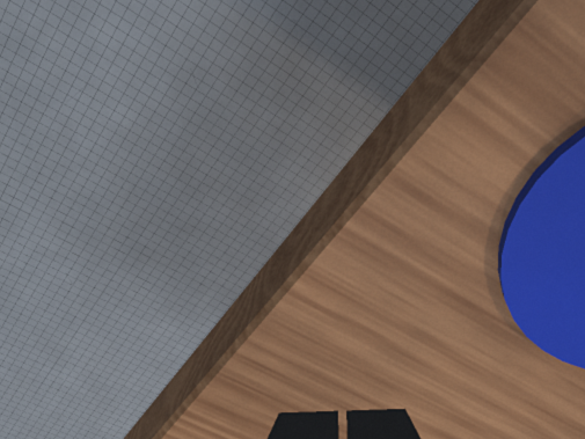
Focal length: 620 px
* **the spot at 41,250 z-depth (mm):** 961
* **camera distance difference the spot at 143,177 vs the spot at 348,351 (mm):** 684
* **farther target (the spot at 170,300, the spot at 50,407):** spot at 50,407
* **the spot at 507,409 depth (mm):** 208
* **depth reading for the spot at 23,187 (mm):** 901
